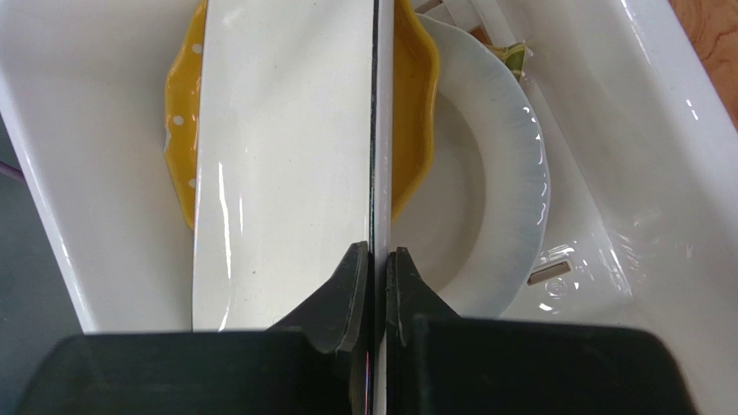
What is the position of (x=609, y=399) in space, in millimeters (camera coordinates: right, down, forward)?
(18, 14, 30)

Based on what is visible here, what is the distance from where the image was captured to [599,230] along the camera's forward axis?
0.256 metres

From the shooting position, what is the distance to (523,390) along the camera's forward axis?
0.101 feet

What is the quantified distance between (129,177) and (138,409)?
24.2 centimetres

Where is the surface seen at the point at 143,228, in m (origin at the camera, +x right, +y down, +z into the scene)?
(-0.128, 0.012, 0.236)

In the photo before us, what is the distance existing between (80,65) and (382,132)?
0.203 meters

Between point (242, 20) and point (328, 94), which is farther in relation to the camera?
point (242, 20)

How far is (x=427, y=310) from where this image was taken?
0.288 feet

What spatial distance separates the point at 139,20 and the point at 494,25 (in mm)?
218

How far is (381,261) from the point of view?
124 millimetres

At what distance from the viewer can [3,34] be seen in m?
0.204

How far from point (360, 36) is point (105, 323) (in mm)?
186

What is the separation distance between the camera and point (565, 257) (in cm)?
26.4

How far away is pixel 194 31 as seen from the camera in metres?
0.237

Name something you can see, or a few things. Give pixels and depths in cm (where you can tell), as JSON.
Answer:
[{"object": "bin", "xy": [664, 150]}, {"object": "yellow scalloped plate", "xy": [413, 93], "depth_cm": 20.2}, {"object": "white round plate", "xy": [495, 179], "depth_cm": 21.4}]

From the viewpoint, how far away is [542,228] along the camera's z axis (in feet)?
0.655

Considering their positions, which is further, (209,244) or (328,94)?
(209,244)
